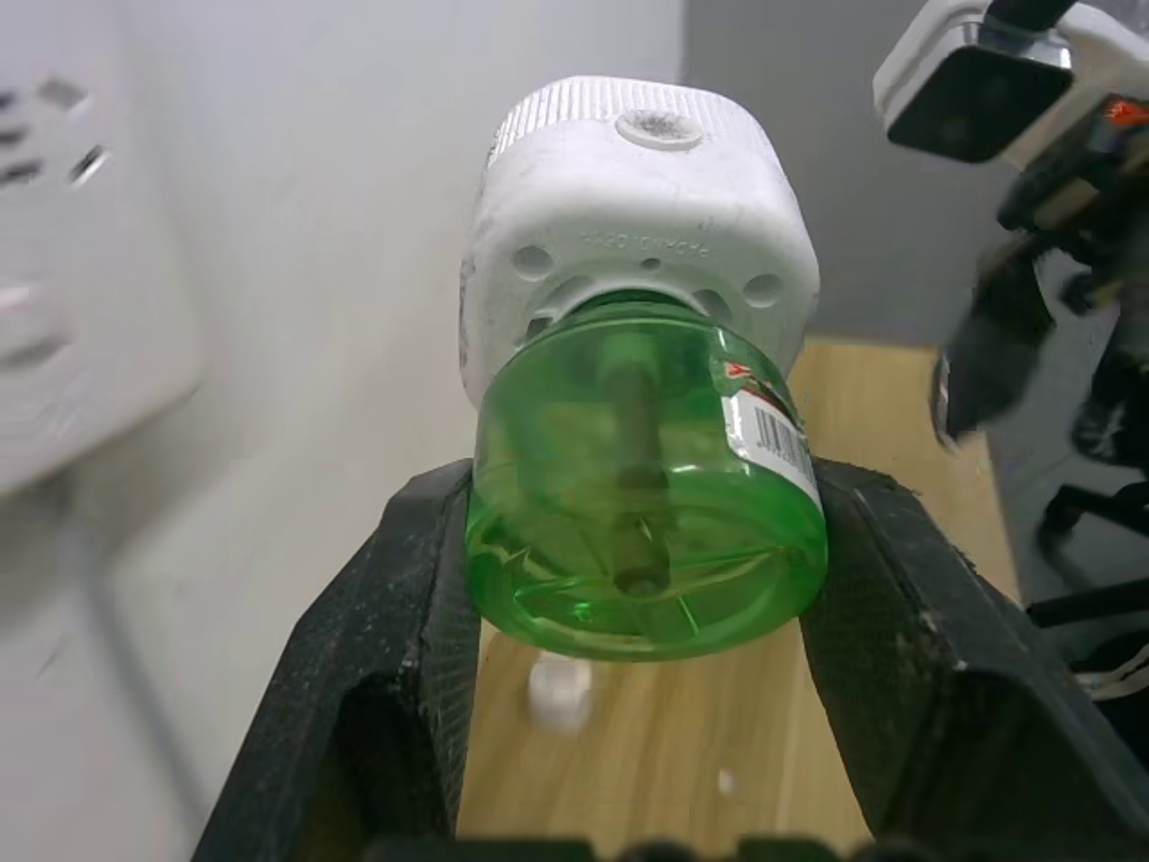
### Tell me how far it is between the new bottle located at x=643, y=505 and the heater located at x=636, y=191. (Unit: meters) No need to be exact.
I get 0.04 m.

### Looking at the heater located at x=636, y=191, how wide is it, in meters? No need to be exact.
I'd estimate 0.05 m.

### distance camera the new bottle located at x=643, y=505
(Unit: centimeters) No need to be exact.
Depth: 7 cm.

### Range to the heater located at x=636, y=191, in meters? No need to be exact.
Approximately 0.09 m.

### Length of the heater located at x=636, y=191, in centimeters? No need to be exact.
around 9 cm

